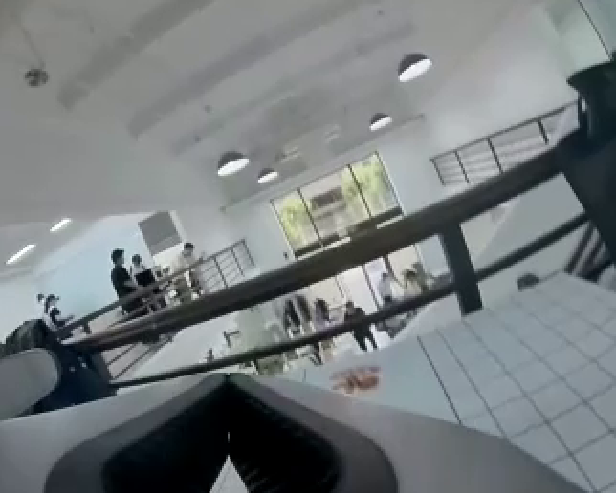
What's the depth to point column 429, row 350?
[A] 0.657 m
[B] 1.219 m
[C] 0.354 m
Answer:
A
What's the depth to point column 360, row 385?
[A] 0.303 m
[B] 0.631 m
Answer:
B
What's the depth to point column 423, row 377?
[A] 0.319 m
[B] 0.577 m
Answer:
B
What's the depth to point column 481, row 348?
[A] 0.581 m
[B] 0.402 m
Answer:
A
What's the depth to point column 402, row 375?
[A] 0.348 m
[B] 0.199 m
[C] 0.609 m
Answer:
C
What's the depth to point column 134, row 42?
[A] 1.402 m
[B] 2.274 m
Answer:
B
